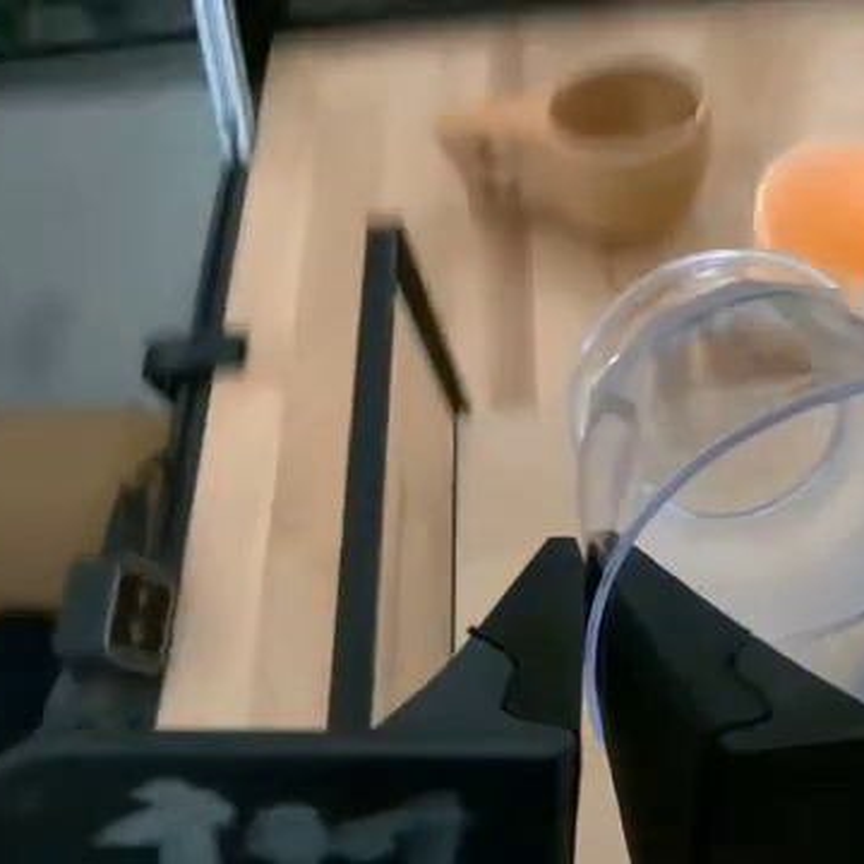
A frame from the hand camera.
The real-world width of the tan mug at [582, 152] is close to 8.8 cm.
In this image, the depth of the tan mug at [582, 152] is roughly 39.6 cm.
Taking its longest dimension, the tan mug at [582, 152] measures about 13.8 cm.
